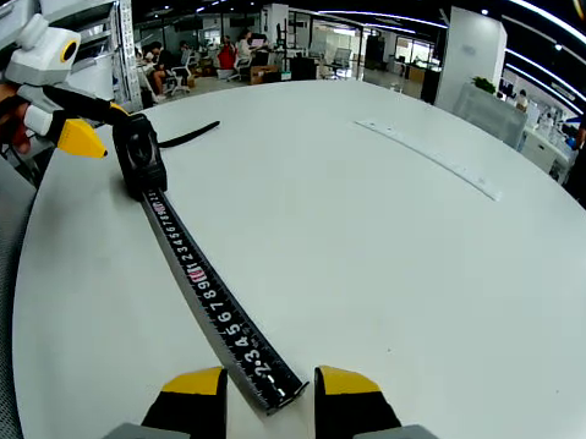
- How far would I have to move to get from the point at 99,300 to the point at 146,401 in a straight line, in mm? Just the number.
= 91
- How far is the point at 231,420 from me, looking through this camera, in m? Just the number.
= 0.103
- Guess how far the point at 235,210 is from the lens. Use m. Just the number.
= 0.238
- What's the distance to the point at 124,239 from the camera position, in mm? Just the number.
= 201
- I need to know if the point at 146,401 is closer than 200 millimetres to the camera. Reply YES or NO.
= YES
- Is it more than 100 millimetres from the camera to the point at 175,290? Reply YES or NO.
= YES
